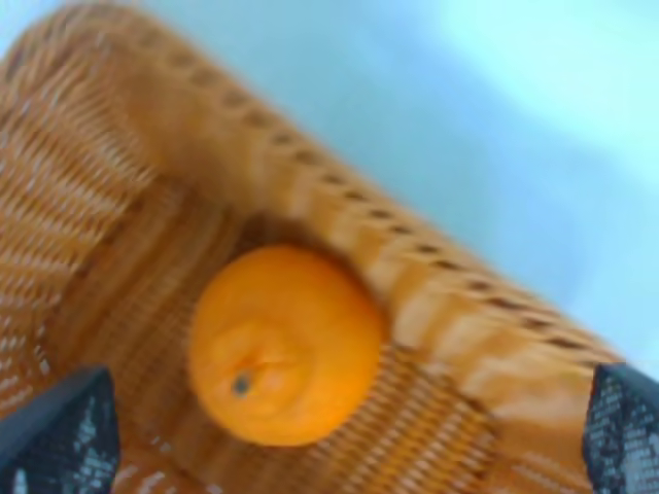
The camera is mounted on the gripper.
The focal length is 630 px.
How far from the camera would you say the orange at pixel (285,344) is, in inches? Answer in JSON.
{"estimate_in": 9.2}
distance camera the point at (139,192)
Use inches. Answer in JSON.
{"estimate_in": 11.7}
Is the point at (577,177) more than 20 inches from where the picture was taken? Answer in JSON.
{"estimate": false}
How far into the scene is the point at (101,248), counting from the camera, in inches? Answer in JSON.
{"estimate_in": 11.7}
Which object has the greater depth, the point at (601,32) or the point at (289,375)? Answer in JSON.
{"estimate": "point at (601,32)"}
